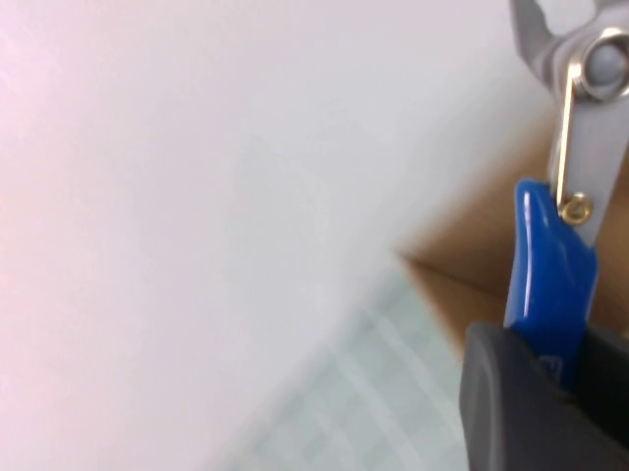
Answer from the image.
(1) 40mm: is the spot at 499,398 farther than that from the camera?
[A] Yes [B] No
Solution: [A] Yes
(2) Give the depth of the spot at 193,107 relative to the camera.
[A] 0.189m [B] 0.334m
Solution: [B] 0.334m
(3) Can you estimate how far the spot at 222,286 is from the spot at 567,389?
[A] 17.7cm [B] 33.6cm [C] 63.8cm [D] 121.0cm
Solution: [B] 33.6cm
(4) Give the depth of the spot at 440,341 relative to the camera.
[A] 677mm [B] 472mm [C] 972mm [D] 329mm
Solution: [B] 472mm
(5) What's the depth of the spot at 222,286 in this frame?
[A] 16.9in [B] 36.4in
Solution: [A] 16.9in
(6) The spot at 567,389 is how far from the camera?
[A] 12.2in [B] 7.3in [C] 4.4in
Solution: [C] 4.4in
